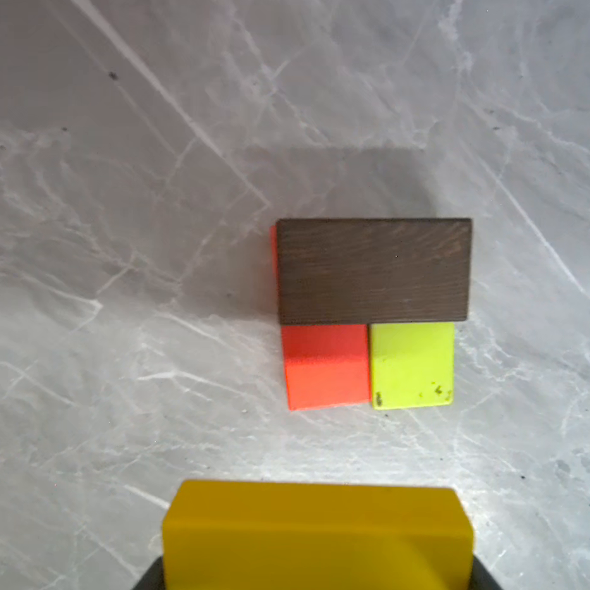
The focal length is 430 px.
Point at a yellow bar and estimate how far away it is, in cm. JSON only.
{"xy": [300, 569], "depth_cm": 8.3}
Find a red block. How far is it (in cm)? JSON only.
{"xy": [325, 353], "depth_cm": 14.7}
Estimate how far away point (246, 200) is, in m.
0.150
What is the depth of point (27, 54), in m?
0.137
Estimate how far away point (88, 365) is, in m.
0.156
